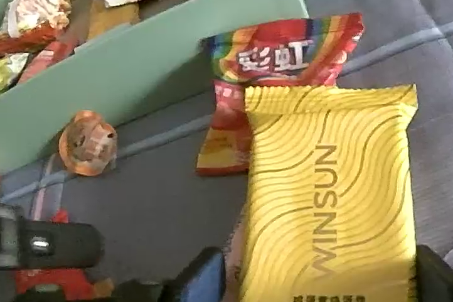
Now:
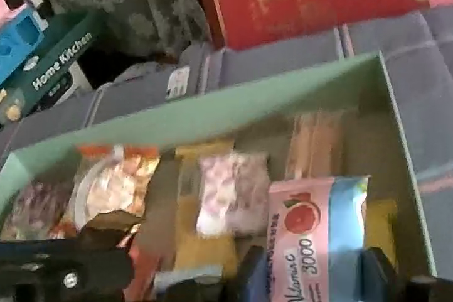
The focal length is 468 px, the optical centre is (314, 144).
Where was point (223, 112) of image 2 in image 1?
out of view
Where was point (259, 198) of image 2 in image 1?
out of view
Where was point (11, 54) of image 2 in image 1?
out of view
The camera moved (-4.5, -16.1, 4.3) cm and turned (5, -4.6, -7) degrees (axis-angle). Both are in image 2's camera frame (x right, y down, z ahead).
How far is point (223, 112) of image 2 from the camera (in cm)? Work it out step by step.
Same point in image 1: out of view, so can't triangulate
Depth: about 38.6 cm
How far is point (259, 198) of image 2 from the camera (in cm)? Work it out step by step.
Same point in image 1: out of view, so can't triangulate
Depth: about 33.4 cm
